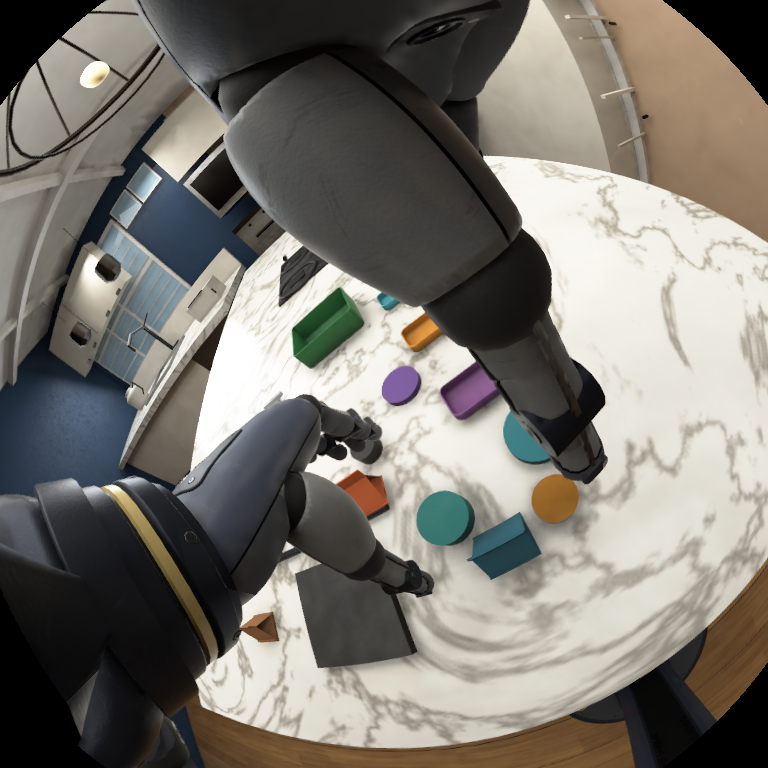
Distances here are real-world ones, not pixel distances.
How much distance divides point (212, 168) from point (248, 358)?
7.548 feet

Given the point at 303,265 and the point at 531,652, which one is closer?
the point at 531,652

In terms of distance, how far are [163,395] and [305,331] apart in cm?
242.3

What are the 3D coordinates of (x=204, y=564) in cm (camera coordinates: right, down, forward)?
(-4.1, 4.1, 4.7)

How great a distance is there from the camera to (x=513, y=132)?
163.3 centimetres

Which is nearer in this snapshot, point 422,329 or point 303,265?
point 422,329

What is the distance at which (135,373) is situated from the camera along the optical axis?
305.1cm

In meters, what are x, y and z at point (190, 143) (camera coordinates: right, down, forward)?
(-1.806, -2.244, 1.540)

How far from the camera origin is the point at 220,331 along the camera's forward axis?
206.1 cm

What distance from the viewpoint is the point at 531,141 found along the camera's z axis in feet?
5.120

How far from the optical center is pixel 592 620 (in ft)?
0.445

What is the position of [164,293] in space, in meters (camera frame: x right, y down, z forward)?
(-2.649, -1.092, 2.618)

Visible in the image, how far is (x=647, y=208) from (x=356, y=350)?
2.030ft

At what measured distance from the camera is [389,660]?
20.5cm

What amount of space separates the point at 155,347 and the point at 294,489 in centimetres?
408.0

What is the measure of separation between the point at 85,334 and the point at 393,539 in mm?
3901

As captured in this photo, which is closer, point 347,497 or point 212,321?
point 347,497

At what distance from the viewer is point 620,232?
0.983 ft

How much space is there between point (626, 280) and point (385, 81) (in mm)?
421

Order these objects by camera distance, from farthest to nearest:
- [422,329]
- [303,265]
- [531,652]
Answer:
1. [303,265]
2. [422,329]
3. [531,652]

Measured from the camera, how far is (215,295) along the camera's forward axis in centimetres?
217.4

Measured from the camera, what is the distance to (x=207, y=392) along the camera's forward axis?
0.972 m

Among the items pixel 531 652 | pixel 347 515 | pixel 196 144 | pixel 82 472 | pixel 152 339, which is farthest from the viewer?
pixel 152 339
